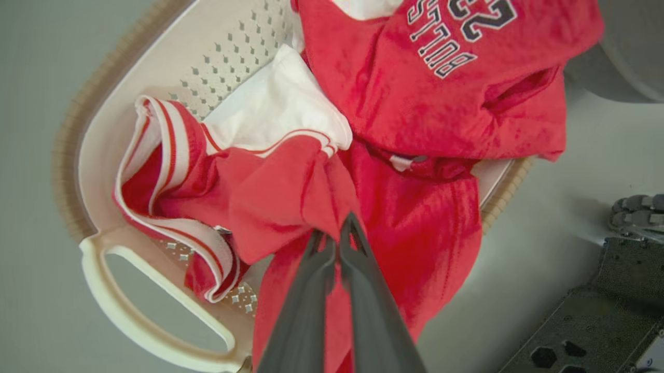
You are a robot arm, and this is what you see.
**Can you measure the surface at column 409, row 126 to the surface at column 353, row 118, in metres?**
0.04

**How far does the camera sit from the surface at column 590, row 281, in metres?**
0.36

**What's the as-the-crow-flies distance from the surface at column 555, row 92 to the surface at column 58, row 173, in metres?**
0.31

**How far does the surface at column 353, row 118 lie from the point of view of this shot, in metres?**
0.17

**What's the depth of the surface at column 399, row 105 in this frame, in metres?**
0.16

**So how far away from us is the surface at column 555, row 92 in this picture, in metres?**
0.15

